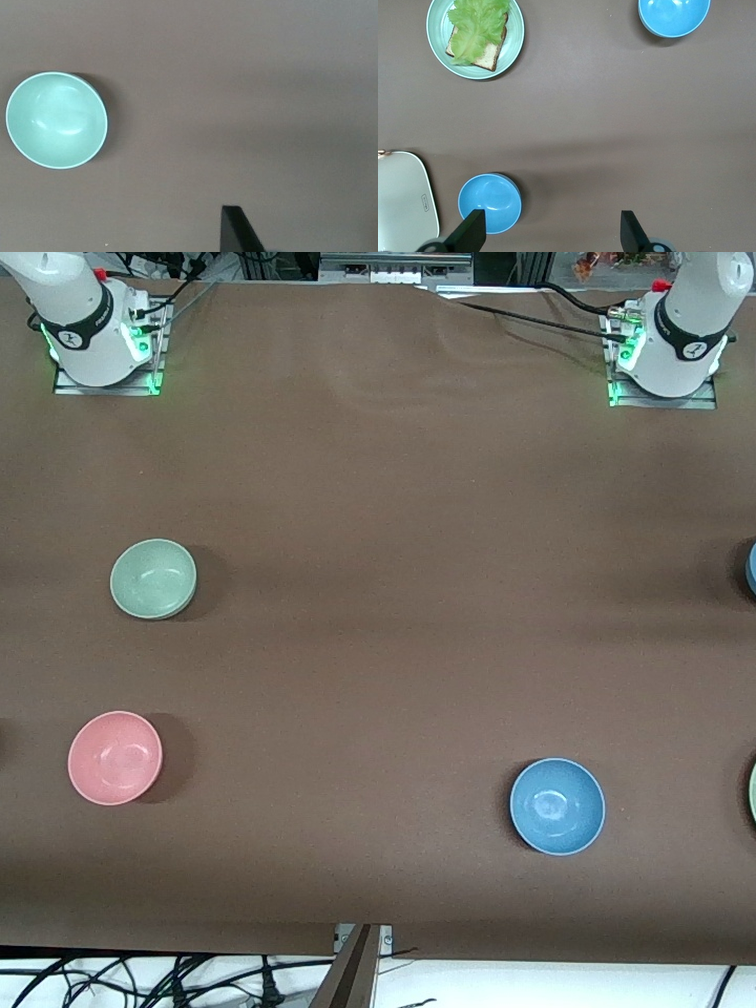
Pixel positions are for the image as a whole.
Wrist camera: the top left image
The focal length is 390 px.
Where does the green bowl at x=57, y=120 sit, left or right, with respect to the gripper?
left
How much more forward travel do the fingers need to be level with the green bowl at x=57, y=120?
0.390 m
